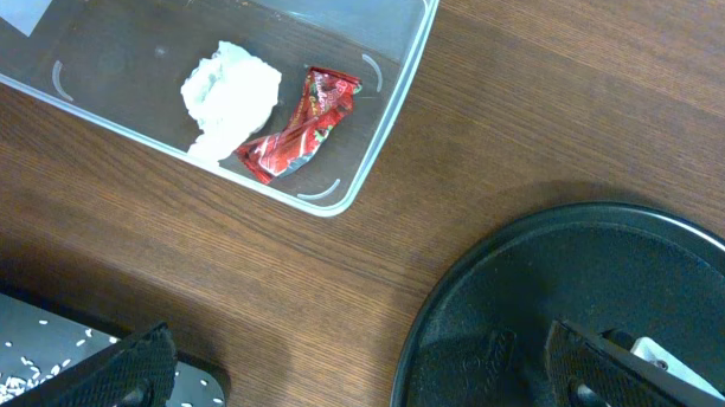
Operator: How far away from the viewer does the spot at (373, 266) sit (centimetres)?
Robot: roughly 32.1 cm
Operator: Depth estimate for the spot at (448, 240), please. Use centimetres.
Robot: roughly 32.8 cm
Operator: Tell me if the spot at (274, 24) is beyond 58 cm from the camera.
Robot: nope
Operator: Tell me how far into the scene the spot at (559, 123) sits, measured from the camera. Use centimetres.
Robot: roughly 35.3 cm
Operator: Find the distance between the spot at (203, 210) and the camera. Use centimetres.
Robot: roughly 32.2 cm
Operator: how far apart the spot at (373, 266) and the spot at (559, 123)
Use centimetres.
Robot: roughly 21.7 cm
